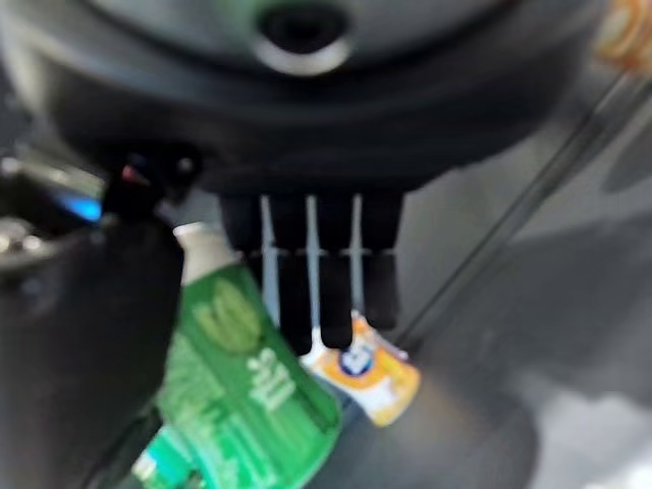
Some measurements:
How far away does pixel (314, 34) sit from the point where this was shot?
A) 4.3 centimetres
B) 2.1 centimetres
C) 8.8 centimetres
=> A
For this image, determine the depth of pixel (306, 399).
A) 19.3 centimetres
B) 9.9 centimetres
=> B
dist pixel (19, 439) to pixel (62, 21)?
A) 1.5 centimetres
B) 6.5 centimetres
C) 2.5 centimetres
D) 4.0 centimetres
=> B
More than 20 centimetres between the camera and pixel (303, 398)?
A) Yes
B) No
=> B
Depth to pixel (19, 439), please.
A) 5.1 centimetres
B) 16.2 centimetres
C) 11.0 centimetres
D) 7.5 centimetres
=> A
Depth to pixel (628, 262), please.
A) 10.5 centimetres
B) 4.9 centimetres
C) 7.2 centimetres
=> A
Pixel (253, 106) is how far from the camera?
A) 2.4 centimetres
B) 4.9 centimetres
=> B
